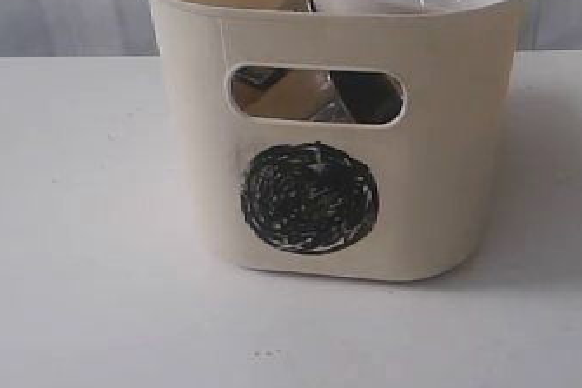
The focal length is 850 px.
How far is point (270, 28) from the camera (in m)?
0.351
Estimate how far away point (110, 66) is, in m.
0.701
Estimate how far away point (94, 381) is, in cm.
38.2
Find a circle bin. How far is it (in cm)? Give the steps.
Position in the image: (299, 195)
Endpoints: (167, 85), (506, 85)
Size in the image = 506 - 167 = 339 px
True size ≈ 15.3 cm
Depth = focal length * true size / size in the image = 850 * 15.3 / 339 = 38.4 cm
